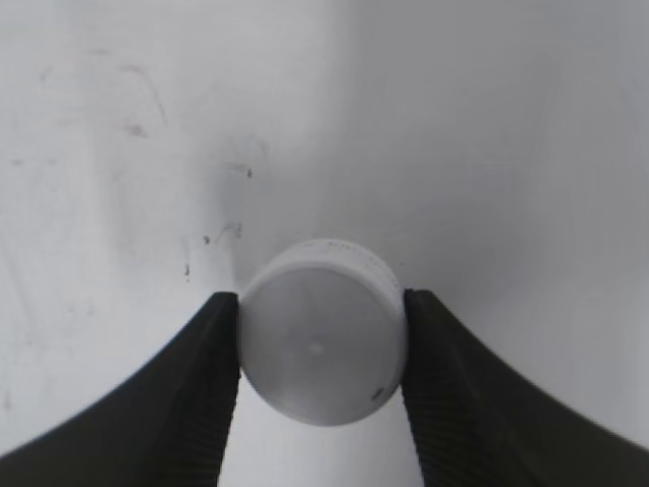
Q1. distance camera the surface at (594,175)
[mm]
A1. 114 millimeters

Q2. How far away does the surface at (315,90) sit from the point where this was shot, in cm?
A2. 11.7 centimeters

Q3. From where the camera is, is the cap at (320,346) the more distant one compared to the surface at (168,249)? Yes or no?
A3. No

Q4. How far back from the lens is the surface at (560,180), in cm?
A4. 11.5 centimeters

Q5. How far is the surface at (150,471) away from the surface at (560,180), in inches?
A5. 4.0 inches

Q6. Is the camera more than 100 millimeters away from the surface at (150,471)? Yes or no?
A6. No

